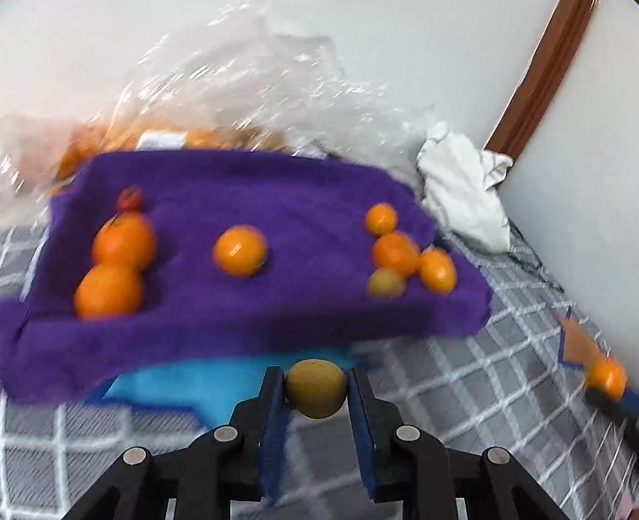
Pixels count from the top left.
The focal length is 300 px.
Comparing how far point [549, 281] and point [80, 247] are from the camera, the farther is point [549, 281].
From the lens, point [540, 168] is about 504 mm away.
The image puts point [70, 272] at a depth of 147 mm.
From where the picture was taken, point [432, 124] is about 512 mm away.
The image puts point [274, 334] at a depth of 159 mm.
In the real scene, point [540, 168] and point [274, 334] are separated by 655 mm, point to point.
